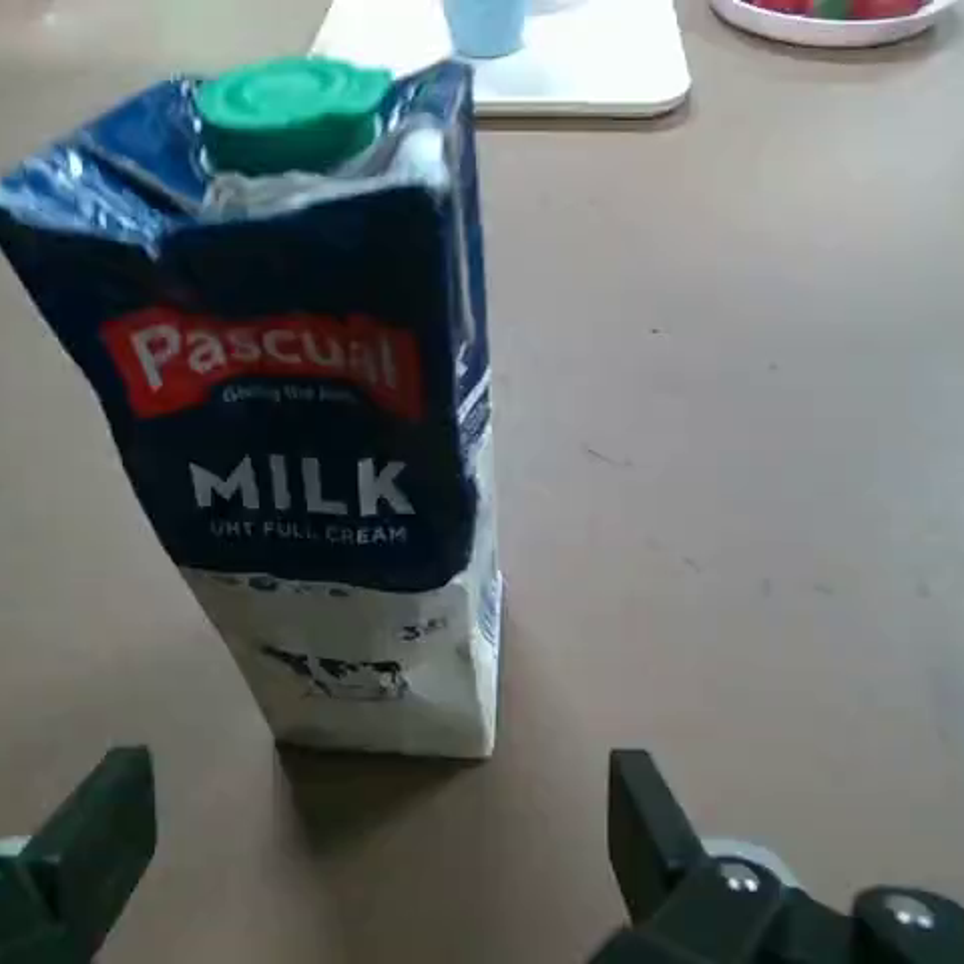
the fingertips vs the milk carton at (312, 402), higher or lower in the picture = lower
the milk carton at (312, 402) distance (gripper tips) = 73 millimetres
